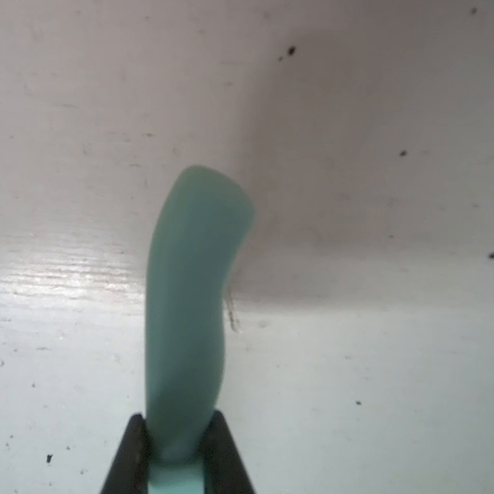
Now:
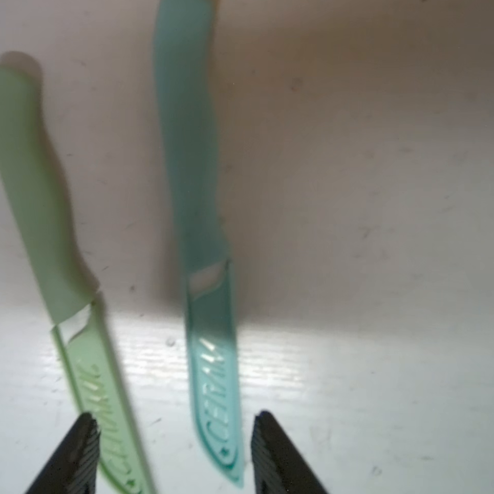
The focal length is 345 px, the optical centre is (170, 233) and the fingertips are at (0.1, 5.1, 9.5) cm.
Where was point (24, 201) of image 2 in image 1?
out of view
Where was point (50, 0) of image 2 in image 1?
out of view
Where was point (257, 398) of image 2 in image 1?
out of view
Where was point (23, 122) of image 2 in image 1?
out of view
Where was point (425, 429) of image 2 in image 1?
[34, 320]
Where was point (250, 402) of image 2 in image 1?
out of view
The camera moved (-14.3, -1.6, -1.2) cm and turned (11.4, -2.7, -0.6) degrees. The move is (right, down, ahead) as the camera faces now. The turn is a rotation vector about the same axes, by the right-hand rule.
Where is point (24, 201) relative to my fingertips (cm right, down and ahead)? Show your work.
Match in image 1: out of view, so can't triangulate
Depth ≈ 12.9 cm
Right of the camera = (x - centre x) × depth / focal length = (24 - 170) × 12.9 / 345 = -5.5 cm
Down from the camera = (y - centre y) × depth / focal length = (201 - 233) × 12.9 / 345 = -1.2 cm
From the fingertips = (right, down, depth) - fingertips = (-5.5, -1.2, 12.9) - (0.1, 5.1, 9.5) = (-5.6, -6.3, 3.4) cm
Would closing now pinch that exact spot? no
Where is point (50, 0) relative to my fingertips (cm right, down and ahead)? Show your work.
Match in image 1: out of view, so can't triangulate
Depth ≈ 11.8 cm
Right of the camera ≈ -4.1 cm
Down from the camera ≈ -7.4 cm
From the fingertips = (right, down, depth) - fingertips = (-4.1, -7.4, 11.8) - (0.1, 5.1, 9.5) = (-4.2, -12.5, 2.3) cm
Would closing now pinch that exact spot? no
